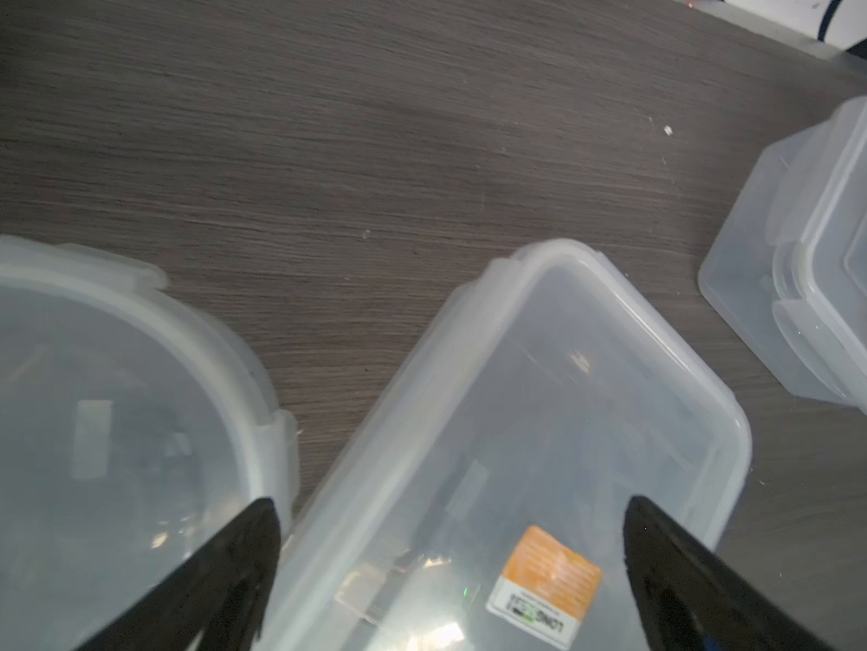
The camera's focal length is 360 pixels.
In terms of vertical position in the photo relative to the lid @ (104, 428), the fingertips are further down.
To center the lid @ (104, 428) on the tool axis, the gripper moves 17 cm left and 4 cm down.
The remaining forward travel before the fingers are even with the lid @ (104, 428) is 7 cm.
